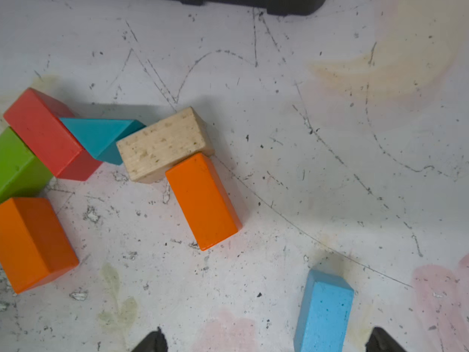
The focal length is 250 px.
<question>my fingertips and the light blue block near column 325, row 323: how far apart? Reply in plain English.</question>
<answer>9.6 centimeters from the fingertips.</answer>
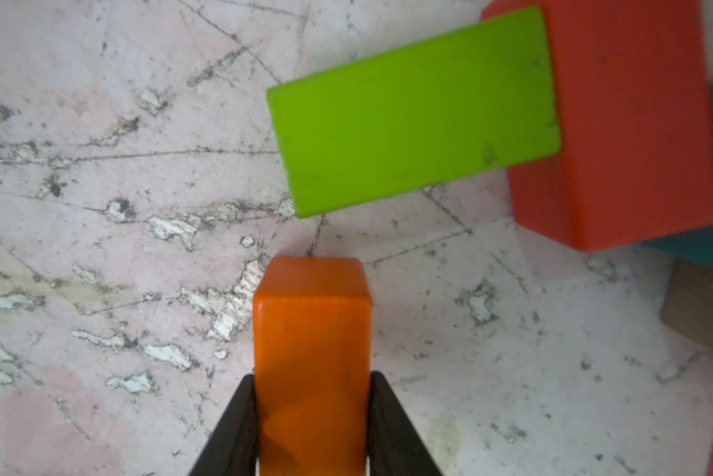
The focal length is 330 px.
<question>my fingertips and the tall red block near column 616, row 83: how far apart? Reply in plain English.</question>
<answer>10.1 centimeters from the fingertips.</answer>
